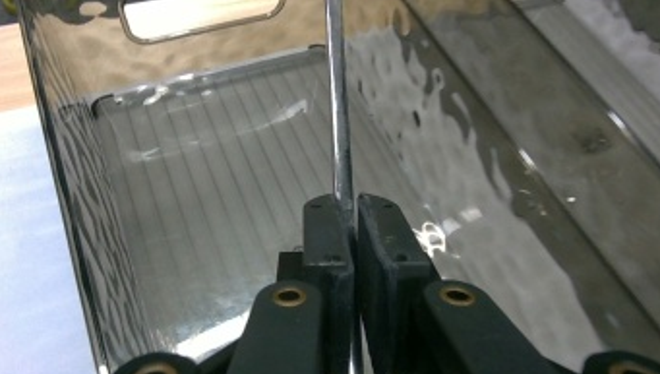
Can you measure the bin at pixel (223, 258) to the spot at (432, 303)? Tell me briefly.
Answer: It comes to 147 millimetres.
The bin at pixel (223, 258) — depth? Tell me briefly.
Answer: 198 millimetres from the camera.
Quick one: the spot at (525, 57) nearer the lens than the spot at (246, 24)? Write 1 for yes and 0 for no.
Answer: 1
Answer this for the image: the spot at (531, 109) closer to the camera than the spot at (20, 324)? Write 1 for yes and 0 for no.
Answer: 0
